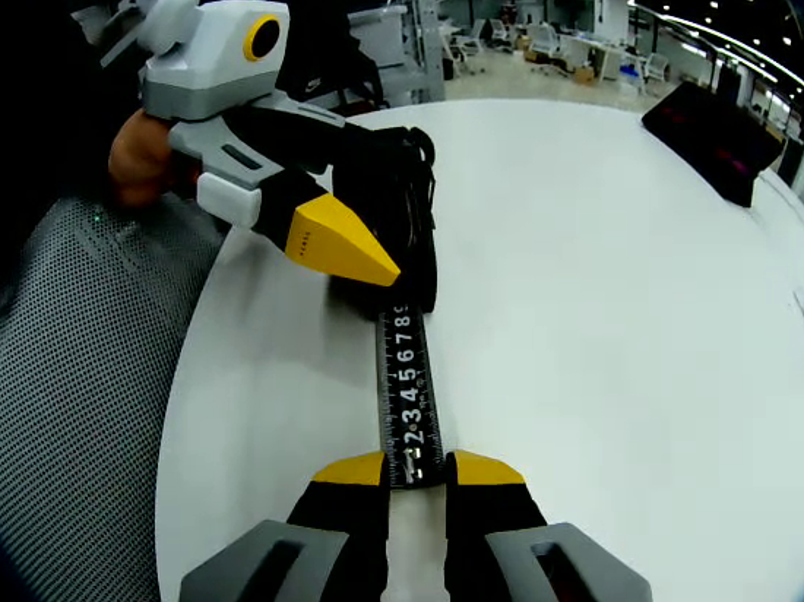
The tape measure seen at (410, 431) is roughly 2.2 cm across.
